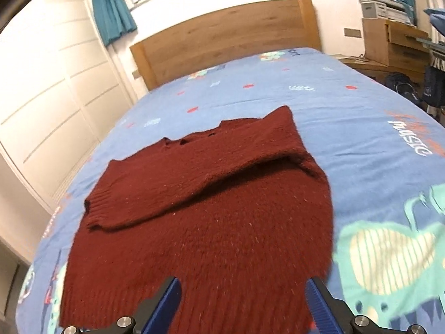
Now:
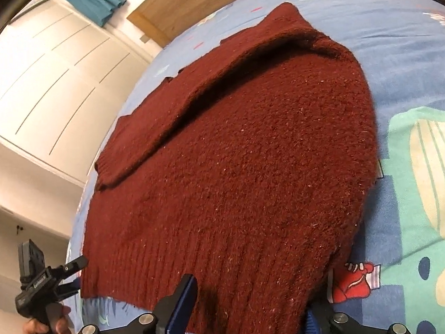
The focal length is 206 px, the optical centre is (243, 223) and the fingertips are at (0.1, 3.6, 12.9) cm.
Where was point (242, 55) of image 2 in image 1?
[252, 160]
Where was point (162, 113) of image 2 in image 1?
[172, 182]
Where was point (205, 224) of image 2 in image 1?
[223, 284]
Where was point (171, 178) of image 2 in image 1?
[187, 245]
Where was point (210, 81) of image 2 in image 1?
[224, 174]
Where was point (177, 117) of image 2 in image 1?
[191, 194]
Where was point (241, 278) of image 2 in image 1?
[253, 318]
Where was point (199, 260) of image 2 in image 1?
[219, 307]
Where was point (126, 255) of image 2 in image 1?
[133, 297]
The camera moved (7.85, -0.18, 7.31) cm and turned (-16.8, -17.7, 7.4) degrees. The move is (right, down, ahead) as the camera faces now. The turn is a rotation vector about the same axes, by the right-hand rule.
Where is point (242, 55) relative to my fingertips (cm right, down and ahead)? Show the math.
Same point in image 1: (252, 160)
Lens distortion: large, but it mostly cancels out here
With the camera's turn undone = (252, 160) rotated by (16.8, 17.7, -7.4) degrees = (311, 72)
Disparity in x = 311 - 242 = 69 px
Pixels from centre = 311 - 243 = 68 px
Depth = (focal length * move right - pixels from centre * move ahead) / disparity = (206 * 7.85 - 68 * 7.31) / 69 = (1617.1 - 497.08) / 69 = 1120.02 / 69 = 16.2 cm
Right of the camera ~ 0.0 cm
Down from the camera ~ -17.4 cm
From the fingertips = (right, down, depth) - fingertips = (0.0, -17.4, 16.2) - (0.1, 3.6, 12.9) = (-0.1, -21.0, 3.3) cm
Between the fingers? no
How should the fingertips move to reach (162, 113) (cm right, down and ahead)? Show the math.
Same point in image 1: (172, 182)
Lens distortion: too large to triangulate
Estimated depth ~ 22.9 cm
Right of the camera ~ -10.6 cm
Down from the camera ~ -14.5 cm
From the fingertips = (right, down, depth) - fingertips = (-10.6, -14.5, 22.9) - (0.1, 3.6, 12.9) = (-10.7, -18.1, 10.0) cm
Between the fingers? no
